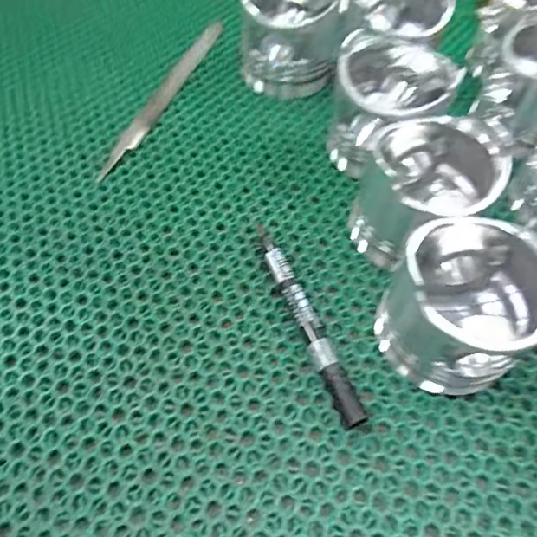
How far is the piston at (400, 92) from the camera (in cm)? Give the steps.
Edges: (397, 37), (353, 178)
Actual size ~ 12.3 cm
Apparent size = sqrt((397 - 353)**2 + (178 - 37)**2) = 148 px
Focal length ~ 480 px
Distance from the camera = focal length * actual size / apparent size = 480 * 12.3 / 148 = 39.9 cm
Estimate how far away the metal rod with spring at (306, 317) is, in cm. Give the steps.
Edges: (259, 228), (358, 425)
Actual size ~ 15.4 cm
Apparent size = sqrt((358 - 259)**2 + (425 - 228)**2) = 220 px
Distance from the camera = focal length * actual size / apparent size = 480 * 15.4 / 220 = 33.6 cm
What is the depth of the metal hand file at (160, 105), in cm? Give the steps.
Edges: (219, 21), (97, 182)
Actual size ~ 19.9 cm
Apparent size = sqrt((219 - 97)**2 + (182 - 21)**2) = 202 px
Distance from the camera = focal length * actual size / apparent size = 480 * 19.9 / 202 = 47.3 cm
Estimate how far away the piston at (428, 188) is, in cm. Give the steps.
Edges: (350, 239), (505, 143)
Actual size ~ 13.2 cm
Apparent size = sqrt((505 - 350)**2 + (239 - 143)**2) = 182 px
Distance from the camera = focal length * actual size / apparent size = 480 * 13.2 / 182 = 34.8 cm
